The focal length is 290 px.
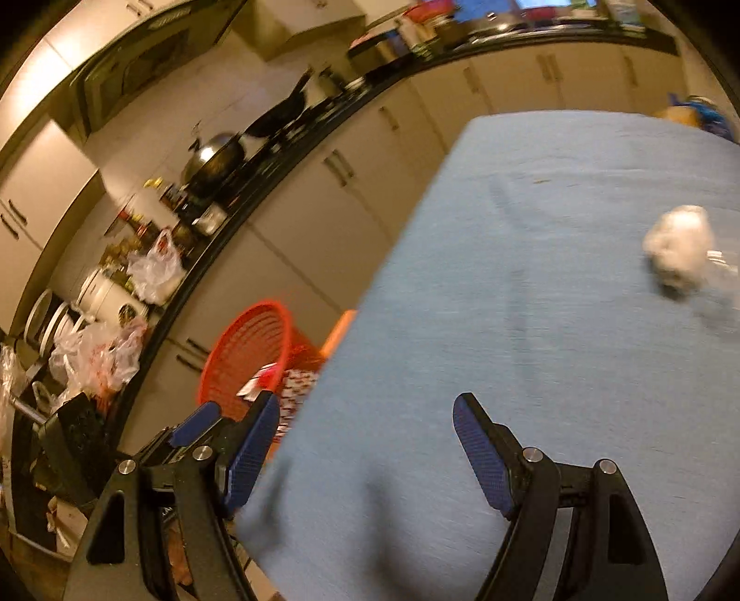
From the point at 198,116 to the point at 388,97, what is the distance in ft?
2.96

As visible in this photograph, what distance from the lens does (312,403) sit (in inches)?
9.39

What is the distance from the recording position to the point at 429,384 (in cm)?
19.4

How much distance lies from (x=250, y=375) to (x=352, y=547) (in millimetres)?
371

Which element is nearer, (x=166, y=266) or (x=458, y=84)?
(x=166, y=266)

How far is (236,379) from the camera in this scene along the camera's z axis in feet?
1.41

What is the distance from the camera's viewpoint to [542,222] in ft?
0.73

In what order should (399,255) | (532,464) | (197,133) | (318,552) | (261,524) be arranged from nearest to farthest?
(532,464) → (318,552) → (261,524) → (399,255) → (197,133)

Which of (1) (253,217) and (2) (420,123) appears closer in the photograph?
(1) (253,217)

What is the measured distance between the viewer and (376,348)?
0.24 metres

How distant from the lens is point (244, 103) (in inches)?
43.68

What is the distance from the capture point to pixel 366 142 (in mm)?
1039

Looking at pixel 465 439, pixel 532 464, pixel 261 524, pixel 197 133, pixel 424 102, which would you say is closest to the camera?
pixel 532 464

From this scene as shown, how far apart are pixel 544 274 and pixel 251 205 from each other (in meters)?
0.79

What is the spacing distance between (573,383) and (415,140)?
4.618 ft

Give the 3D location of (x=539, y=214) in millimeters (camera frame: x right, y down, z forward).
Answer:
(161, -84, 230)

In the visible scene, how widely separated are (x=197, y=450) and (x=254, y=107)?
1.62 meters

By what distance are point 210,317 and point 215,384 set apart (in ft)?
1.26

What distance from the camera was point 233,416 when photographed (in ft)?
1.26

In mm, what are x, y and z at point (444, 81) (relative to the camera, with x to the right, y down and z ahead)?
(369, -1087, 1062)

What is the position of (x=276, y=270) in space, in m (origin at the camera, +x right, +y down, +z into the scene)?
(-0.291, -0.096, 0.851)

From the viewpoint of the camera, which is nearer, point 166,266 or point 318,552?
point 318,552

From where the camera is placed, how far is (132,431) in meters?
0.53
